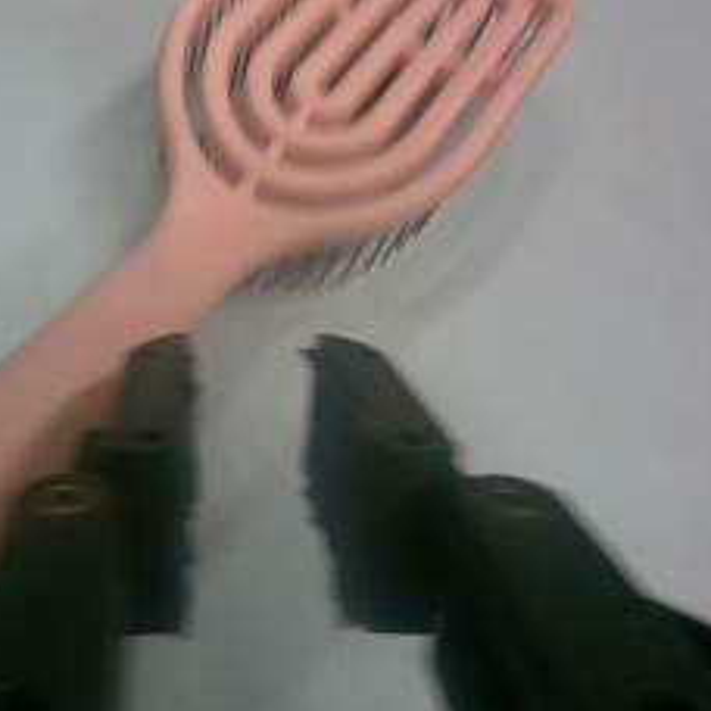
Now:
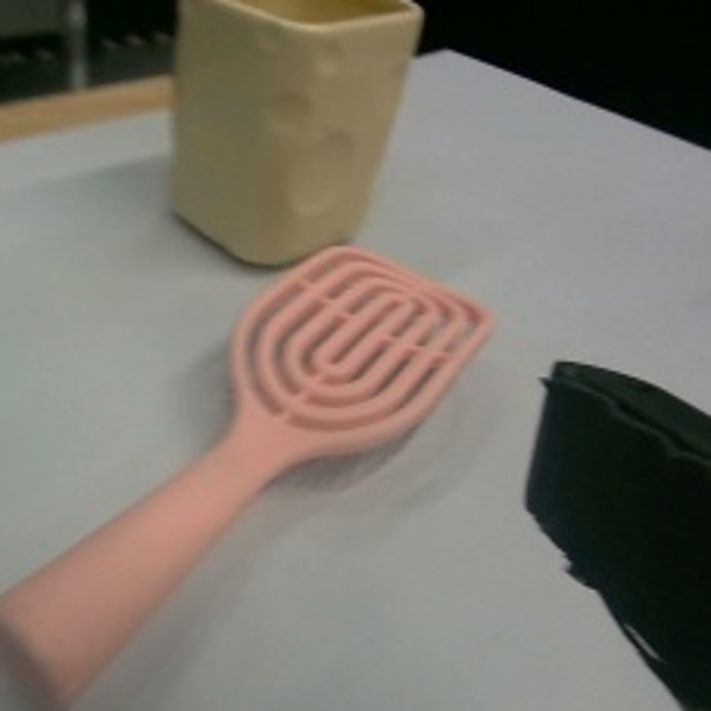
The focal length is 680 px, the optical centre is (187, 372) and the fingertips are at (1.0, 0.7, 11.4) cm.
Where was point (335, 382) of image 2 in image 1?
[325, 125]
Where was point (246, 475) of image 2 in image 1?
[191, 284]
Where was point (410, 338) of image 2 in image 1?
[442, 47]
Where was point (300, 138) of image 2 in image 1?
out of view
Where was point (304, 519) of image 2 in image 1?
[278, 338]
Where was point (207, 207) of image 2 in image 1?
out of view
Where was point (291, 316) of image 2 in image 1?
[258, 11]
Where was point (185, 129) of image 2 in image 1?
out of view
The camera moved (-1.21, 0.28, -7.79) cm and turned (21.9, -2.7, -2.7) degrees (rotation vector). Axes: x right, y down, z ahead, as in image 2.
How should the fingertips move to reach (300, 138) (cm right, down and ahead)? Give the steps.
In image 1: out of view, so can't triangulate
Depth ≈ 27.5 cm
Right of the camera = (x − centre x) × depth ÷ focal length = (300 − 187) × 27.5 ÷ 680 = 4.6 cm
Down from the camera = (y − centre y) × depth ÷ focal length = (138 − 372) × 27.5 ÷ 680 = -9.5 cm
From the fingertips = (right, down, depth) − fingertips = (4.6, -9.5, 27.5) − (1.0, 0.7, 11.4) = (3.6, -10.2, 16.1) cm
Would the fingertips close on that exact spot? no
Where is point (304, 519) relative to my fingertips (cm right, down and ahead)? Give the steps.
In image 1: (278, 338)
Lens distortion: small
Without the rotation = (278, 338) rotated by (-21.9, 2.7, 2.7) degrees = (313, 613)
Parallax in y = 613 − 519 = 94 px
Pixels from centre = 613 − 372 = 241 px
Depth = (focal length × move down − pixels from centre × move ahead) ÷ parallax = (680 × 0.28 − 241 × (-7.79)) ÷ 94 = (190.4 − (-1877.39)) ÷ 94 = 2067.79 ÷ 94 = 22.0 cm
Right of the camera = (x − centre x) × depth ÷ focal length = (304 − 187) × 22.0 ÷ 680 = 3.8 cm
Down from the camera = (y − centre y) × depth ÷ focal length = (519 − 372) × 22.0 ÷ 680 = 4.8 cm
From the fingertips = (right, down, depth) − fingertips = (3.8, 4.8, 22.0) − (1.0, 0.7, 11.4) = (2.8, 4.1, 10.6) cm
Would the fingertips close on that exact spot? no
